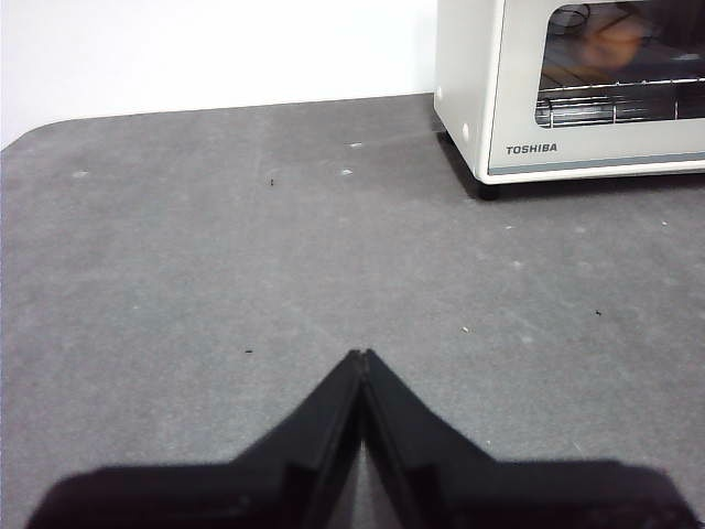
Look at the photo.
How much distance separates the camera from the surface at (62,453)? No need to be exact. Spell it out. Twenty-five centimetres
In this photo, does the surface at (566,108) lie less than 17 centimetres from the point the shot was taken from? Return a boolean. False
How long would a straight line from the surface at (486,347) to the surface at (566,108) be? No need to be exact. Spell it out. Twenty-one centimetres
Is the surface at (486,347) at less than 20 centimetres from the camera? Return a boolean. False
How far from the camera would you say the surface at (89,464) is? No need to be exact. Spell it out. Twenty-four centimetres
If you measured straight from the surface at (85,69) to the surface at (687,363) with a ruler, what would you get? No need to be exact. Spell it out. Seventy-five centimetres
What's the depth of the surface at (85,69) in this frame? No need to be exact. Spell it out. Sixty-eight centimetres
